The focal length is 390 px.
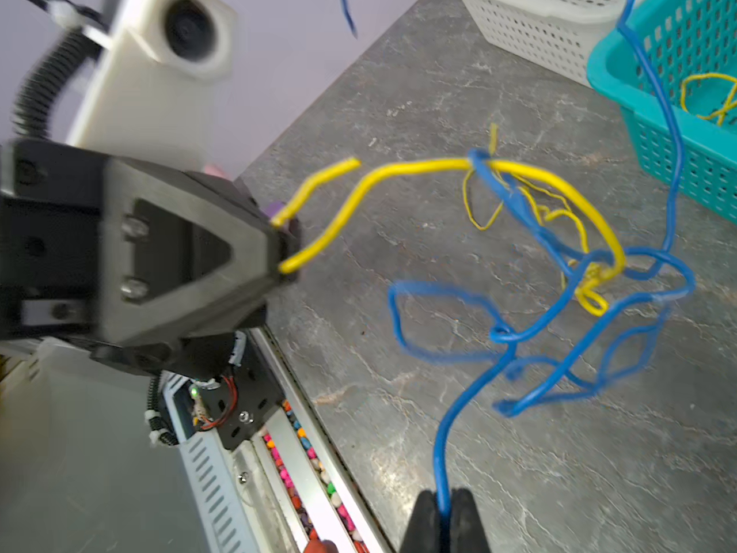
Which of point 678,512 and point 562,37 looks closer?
point 678,512

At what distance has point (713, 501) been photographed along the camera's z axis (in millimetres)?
195

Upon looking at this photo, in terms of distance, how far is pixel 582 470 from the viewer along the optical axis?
0.780 feet

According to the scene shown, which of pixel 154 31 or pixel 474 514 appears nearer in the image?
pixel 474 514

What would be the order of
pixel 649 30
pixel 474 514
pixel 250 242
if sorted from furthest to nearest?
pixel 649 30 > pixel 250 242 > pixel 474 514

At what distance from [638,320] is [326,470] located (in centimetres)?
28.1

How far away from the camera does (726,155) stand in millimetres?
179

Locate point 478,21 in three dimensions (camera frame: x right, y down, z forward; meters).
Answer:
(0.132, -0.280, 0.449)

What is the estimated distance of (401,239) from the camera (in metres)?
0.413

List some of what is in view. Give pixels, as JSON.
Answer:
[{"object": "blue cable", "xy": [441, 437]}]

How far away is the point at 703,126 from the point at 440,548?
25.1 cm

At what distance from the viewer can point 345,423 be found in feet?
1.148

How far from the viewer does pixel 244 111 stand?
614 mm

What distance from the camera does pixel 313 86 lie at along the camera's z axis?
630 millimetres

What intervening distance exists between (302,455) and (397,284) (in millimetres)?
171

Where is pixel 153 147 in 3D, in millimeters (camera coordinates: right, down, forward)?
(-92, -53, 195)

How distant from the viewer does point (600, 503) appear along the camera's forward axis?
0.738 ft

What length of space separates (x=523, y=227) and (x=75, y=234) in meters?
0.307
